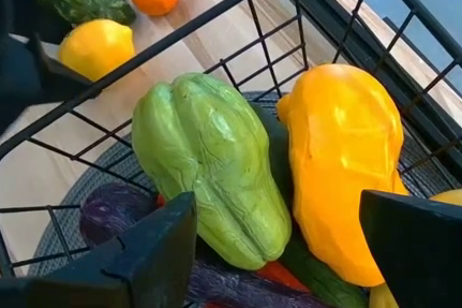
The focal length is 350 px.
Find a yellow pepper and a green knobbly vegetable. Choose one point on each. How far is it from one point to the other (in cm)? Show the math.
Yellow pepper: pixel (343, 167), depth ≈ 16.3 cm
Green knobbly vegetable: pixel (210, 167), depth ≈ 15.4 cm
Offset in the image plane ≈ 6.1 cm
Depth offset = 16.3 - 15.4 = 0.9 cm
Total distance = sqrt(offset in the image plane^2 + depth offset^2) = sqrt(6.1^2 + 0.9^2) = 6.2 cm
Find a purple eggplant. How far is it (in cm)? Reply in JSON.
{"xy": [114, 215], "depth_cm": 18.3}
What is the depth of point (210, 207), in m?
0.158
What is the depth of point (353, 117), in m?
0.168
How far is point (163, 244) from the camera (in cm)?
7.5
